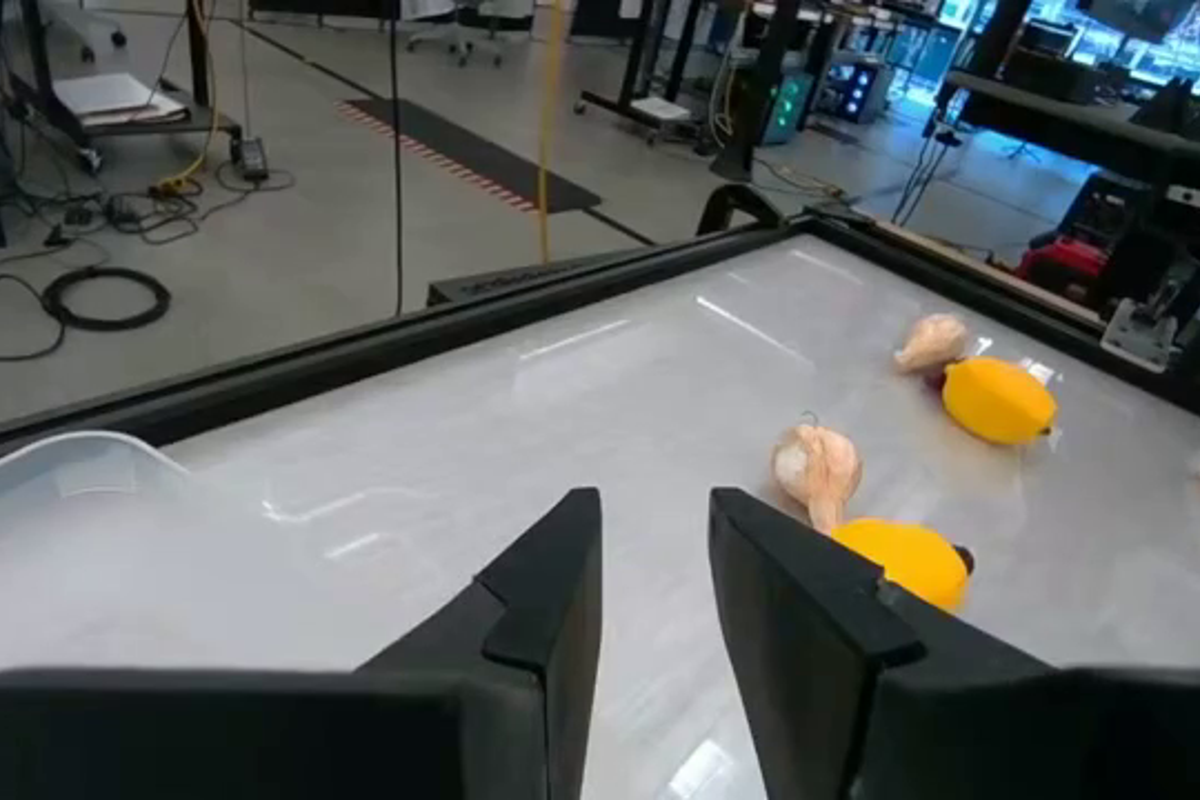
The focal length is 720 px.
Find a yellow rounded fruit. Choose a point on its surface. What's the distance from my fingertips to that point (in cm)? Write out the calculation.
Where the fingertips would meet: pixel (654, 533), depth ≈ 11.0 cm
Yellow rounded fruit: pixel (998, 401), depth ≈ 44.9 cm
Forward = object depth − fingertip depth = 44.9 − 11.0 = 33.9 cm
Right of the fingertips ≈ 24.7 cm
Down from the fingertips ≈ -2.3 cm
Total distance = √(forward² + right² + down²) = √(33.9² + 24.7² + (-2.3)²) = 42.0 cm
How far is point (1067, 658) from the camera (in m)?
0.312
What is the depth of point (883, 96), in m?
4.125
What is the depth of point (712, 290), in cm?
56.0
